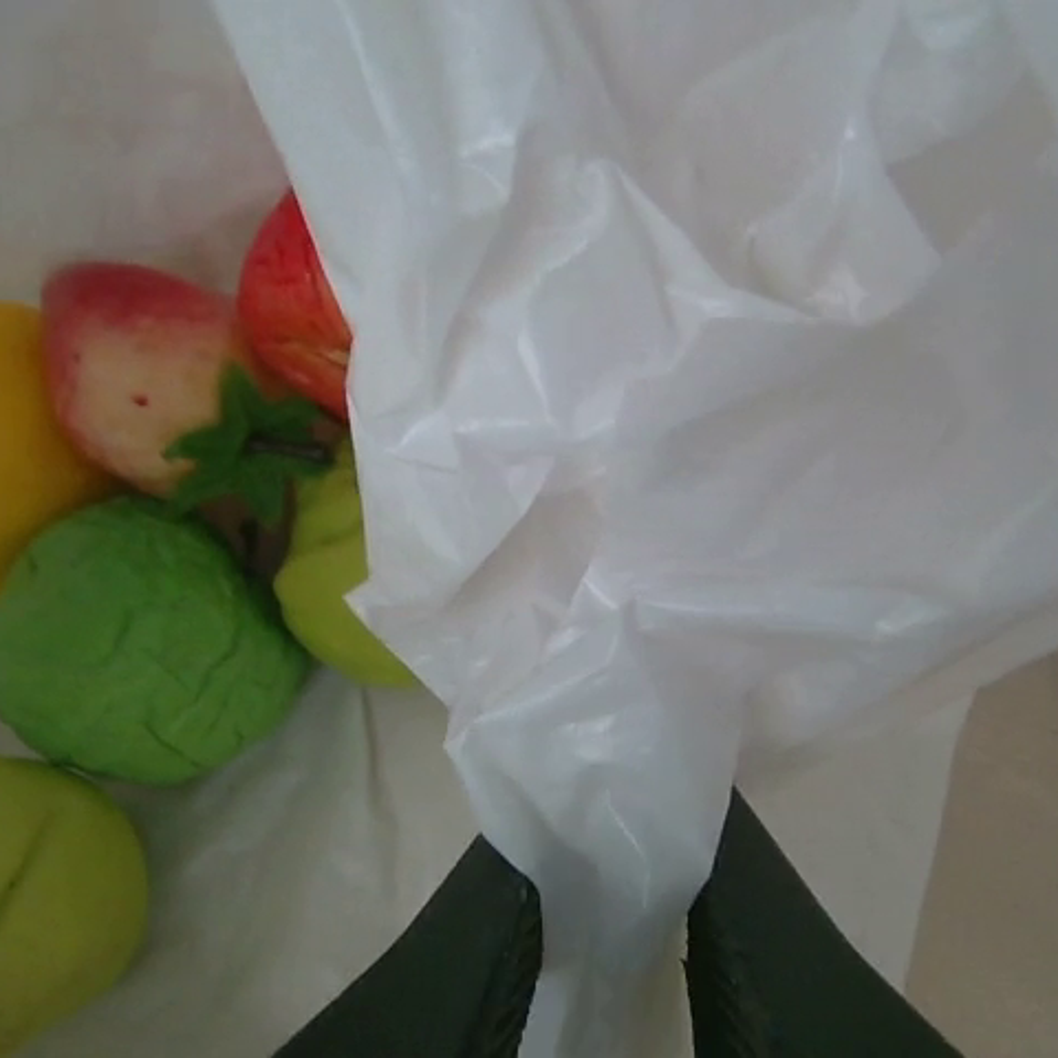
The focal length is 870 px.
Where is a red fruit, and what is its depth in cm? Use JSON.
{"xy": [294, 320], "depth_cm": 17.5}
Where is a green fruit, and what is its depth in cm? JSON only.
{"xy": [327, 563], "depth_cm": 19.9}
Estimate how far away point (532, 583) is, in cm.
9.4
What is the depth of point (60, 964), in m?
0.180
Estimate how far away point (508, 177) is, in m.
0.083
